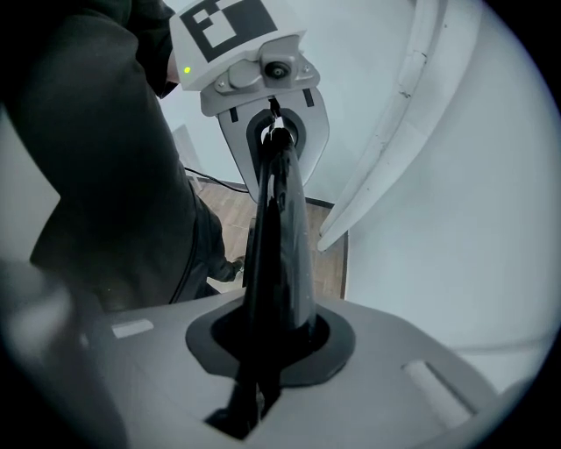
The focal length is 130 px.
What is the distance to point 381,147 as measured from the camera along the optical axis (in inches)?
15.47

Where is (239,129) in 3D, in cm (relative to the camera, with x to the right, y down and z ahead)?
(-3.2, -7.8, 9.5)

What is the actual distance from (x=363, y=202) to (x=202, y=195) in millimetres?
1620

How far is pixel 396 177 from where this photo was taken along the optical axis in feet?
1.172

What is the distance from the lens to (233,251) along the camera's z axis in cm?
113.4

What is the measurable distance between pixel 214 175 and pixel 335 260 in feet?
5.144

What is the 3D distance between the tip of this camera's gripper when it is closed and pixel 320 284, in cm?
104.7

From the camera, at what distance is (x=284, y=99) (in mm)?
79

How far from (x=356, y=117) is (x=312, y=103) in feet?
2.942

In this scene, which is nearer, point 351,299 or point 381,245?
point 381,245

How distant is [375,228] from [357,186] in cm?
31.8

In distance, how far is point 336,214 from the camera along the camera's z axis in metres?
0.885

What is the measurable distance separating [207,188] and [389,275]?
1.892 metres

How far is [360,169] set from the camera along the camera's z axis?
55.9 centimetres

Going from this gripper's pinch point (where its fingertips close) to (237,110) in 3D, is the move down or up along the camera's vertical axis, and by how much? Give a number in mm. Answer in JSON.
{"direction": "up", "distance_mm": 144}

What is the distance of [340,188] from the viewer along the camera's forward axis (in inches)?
44.18

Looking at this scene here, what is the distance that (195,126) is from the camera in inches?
36.52

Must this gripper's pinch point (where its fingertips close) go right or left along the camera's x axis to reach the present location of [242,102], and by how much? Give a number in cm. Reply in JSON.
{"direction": "left", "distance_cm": 2.1}

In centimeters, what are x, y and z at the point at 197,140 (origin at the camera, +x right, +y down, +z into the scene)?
(-78.9, -80.3, 106.0)

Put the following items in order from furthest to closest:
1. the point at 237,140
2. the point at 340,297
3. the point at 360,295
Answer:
the point at 340,297 → the point at 360,295 → the point at 237,140

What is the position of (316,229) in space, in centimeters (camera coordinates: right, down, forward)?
(36.7, 6.5, 122.9)

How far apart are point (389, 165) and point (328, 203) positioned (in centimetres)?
96.7

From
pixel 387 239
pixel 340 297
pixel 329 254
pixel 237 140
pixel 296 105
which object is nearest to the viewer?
pixel 296 105

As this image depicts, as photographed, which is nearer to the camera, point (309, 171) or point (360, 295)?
point (309, 171)

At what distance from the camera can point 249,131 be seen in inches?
3.87

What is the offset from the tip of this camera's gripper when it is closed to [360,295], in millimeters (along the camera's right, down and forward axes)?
(512, 397, 567)

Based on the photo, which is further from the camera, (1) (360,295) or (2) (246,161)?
(1) (360,295)
